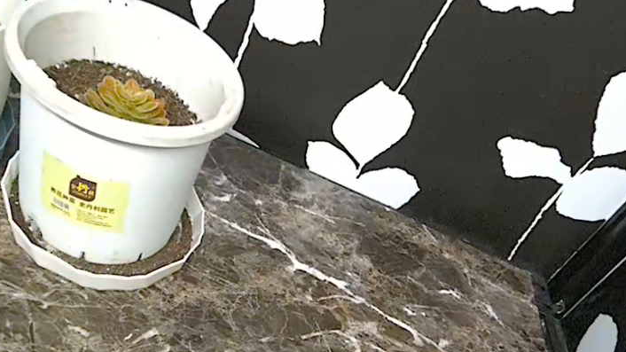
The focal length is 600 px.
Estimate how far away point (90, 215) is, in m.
0.433
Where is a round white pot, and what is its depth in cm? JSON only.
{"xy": [108, 172], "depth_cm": 40.5}
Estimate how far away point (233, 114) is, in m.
0.423
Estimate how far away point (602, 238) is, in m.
0.697
